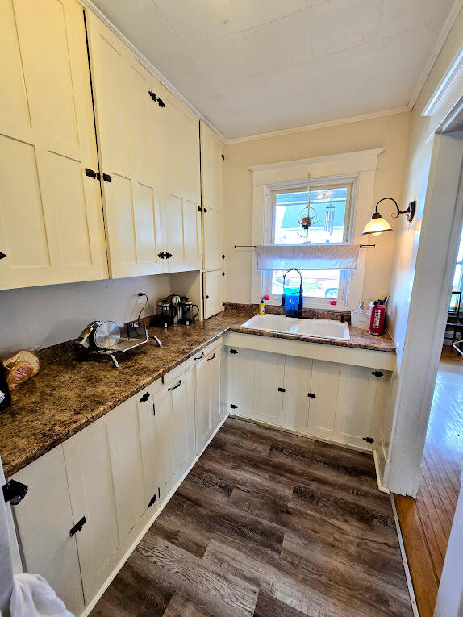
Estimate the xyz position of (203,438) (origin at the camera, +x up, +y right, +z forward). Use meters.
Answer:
(-1.02, -0.22, 2.02)

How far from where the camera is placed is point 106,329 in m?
1.60

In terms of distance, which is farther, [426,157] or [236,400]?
[236,400]

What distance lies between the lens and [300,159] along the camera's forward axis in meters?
2.34

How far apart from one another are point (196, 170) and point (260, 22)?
1.00m

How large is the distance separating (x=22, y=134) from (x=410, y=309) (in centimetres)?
197

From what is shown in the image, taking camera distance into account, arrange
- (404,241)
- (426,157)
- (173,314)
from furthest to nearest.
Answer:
(173,314) → (404,241) → (426,157)

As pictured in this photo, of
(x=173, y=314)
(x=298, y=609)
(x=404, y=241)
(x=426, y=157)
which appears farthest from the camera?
(x=173, y=314)

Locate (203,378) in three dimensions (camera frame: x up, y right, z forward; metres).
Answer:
(-0.52, -0.21, 1.92)

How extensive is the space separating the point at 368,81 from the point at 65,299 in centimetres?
238

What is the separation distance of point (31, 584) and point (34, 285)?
97 cm

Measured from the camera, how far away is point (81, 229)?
127 cm

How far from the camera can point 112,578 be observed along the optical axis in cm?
123

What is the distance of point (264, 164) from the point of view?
8.09 ft

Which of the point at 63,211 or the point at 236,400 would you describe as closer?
the point at 63,211

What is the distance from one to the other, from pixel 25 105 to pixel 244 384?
2.21 meters

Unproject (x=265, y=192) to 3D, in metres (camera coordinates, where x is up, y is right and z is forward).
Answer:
(1.14, 0.34, 2.52)

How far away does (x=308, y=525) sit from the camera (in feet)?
4.87

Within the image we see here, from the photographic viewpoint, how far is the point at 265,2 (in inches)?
46.6

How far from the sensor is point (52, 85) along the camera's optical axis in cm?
110

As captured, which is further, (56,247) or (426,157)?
(426,157)

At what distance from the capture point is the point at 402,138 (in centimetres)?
203

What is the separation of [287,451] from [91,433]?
1552 millimetres
